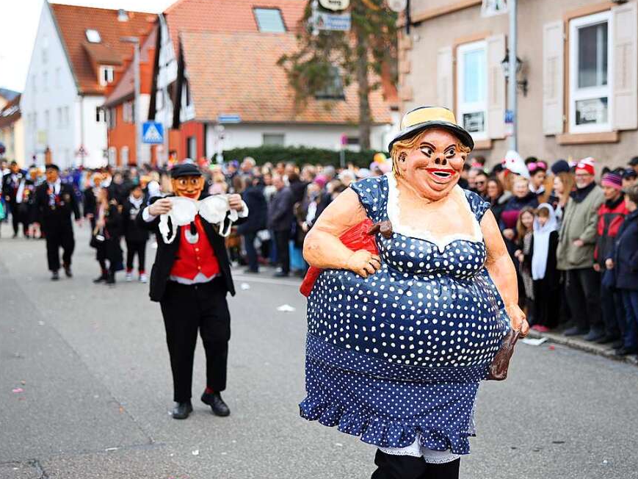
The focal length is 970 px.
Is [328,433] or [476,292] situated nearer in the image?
[476,292]

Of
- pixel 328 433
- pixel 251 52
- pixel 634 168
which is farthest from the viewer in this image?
pixel 251 52

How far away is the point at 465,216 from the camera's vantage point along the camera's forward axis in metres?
3.80

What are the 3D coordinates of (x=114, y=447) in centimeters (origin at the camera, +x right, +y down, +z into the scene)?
(-130, 132, 615)

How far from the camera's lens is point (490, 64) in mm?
16494

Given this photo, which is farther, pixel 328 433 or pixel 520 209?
pixel 520 209

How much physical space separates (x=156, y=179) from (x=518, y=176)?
9.29 meters

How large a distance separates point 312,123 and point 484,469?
1543 inches

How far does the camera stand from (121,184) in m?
16.4

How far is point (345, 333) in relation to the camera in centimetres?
369

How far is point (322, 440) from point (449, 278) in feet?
9.59

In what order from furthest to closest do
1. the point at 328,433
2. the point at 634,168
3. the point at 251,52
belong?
the point at 251,52
the point at 634,168
the point at 328,433

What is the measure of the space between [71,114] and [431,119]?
66.0 meters

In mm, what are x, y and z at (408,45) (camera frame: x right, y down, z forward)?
(1787, -3874, 19290)

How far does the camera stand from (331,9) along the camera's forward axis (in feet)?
66.6

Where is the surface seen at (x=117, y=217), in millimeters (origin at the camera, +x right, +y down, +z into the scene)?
(-3208, -345, 15421)

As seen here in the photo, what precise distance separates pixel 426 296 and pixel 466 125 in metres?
14.6

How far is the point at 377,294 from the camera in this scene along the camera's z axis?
3590 mm

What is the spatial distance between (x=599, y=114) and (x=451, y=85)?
13.2 feet

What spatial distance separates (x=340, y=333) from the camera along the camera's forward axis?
12.2 ft

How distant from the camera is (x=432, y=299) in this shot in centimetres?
358

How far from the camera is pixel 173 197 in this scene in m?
6.74
